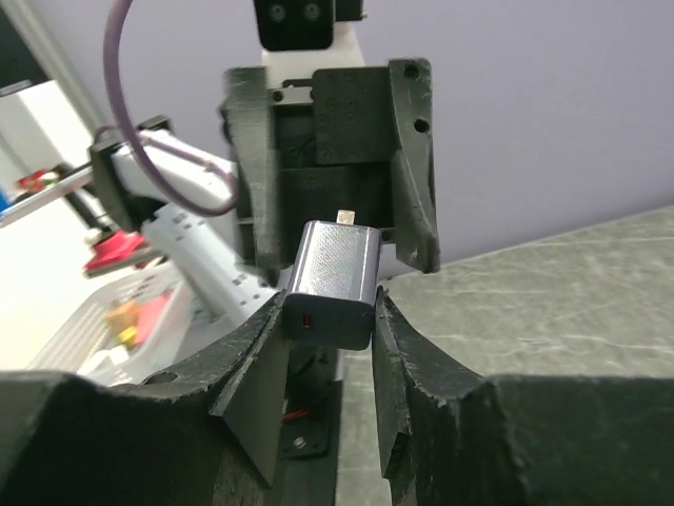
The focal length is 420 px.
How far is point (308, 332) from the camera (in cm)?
13.4
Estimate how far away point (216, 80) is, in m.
0.638
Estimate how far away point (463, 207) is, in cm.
75.2
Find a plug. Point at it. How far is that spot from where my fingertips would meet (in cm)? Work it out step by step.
Where the fingertips would meet: at (330, 301), depth ≈ 14.9 cm
Plug: at (331, 295), depth ≈ 12.5 cm
Forward = object depth − fingertip depth = 12.5 − 14.9 = -2.4 cm
Right of the fingertips ≈ 0.1 cm
Down from the fingertips ≈ -0.5 cm
Straight-line distance = √(forward² + right² + down²) = √((-2.4)² + 0.1² + (-0.5)²) = 2.5 cm
